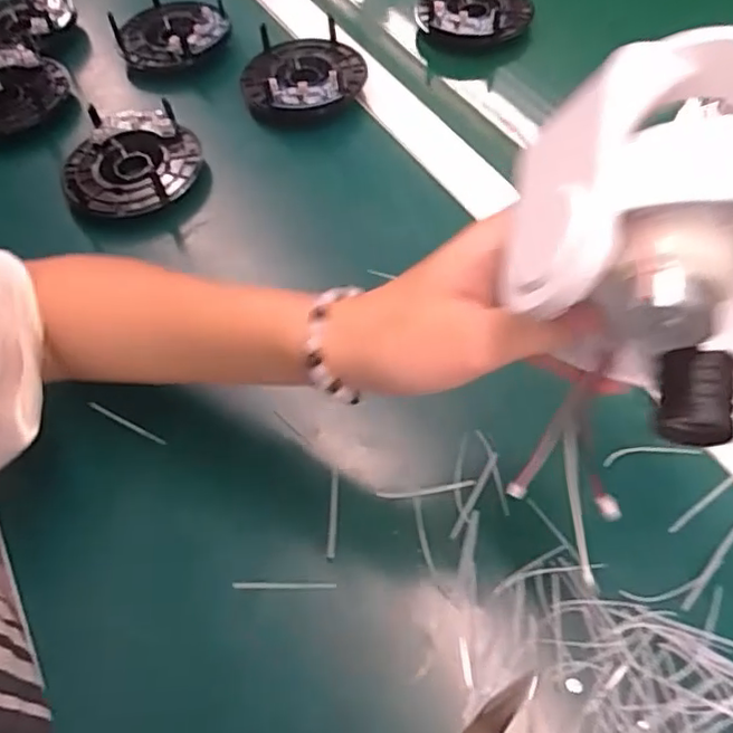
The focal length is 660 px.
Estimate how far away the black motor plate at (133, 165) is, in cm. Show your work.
Opposite edges: (64, 163), (205, 164)
True span ≈ 10.6 cm
Apparent span = √((205 - 64)² + (164 - 163)²) = 141 px
Distance from the camera = focal length × true span / apparent span = 660 × 10.6 / 141 = 49.6 cm
